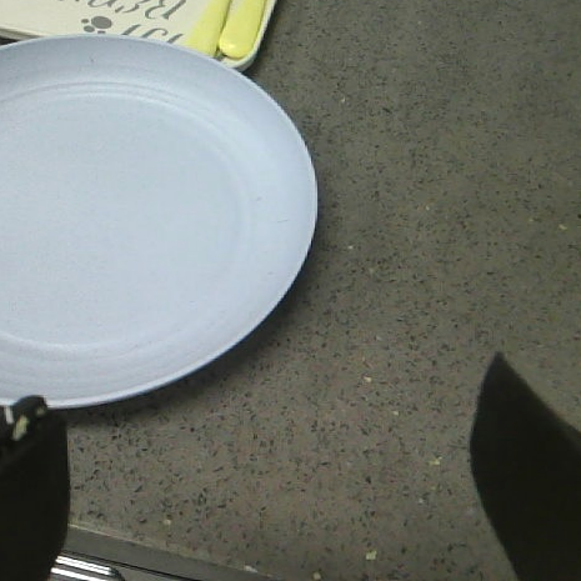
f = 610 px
From the camera, how far is the plate located at 86,209?
(1) 2570 mm
(2) 1282 mm
(3) 639 mm
(4) 319 mm
Answer:
(4)
teleop check: sideways distance from claw to the plate located at 86,209?
(1) 91 mm to the right
(2) 91 mm to the left
Answer:
(2)
